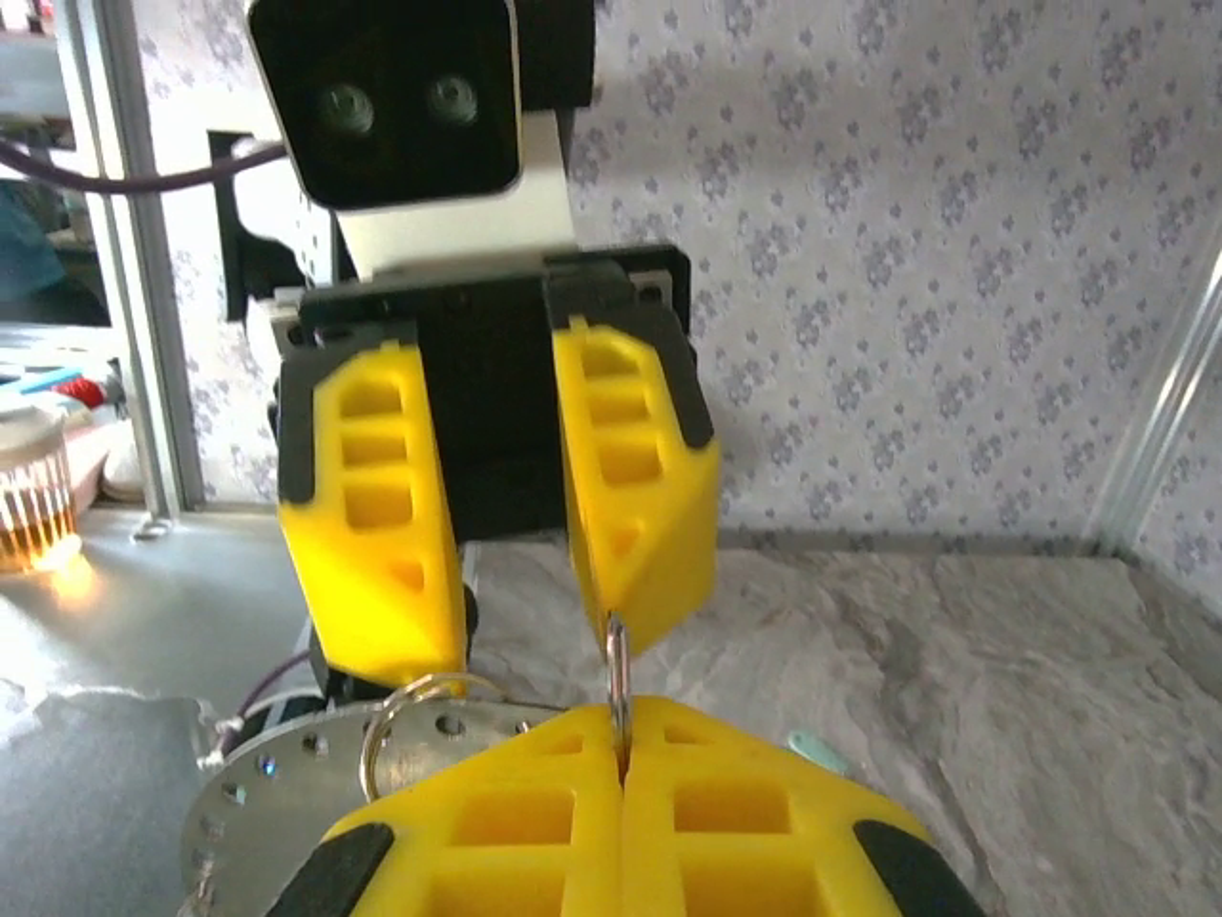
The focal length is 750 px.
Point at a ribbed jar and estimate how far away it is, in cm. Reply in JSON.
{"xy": [29, 501], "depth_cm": 59.4}
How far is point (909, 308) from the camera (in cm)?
73.2
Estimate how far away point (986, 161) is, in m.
0.678
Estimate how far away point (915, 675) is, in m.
0.608
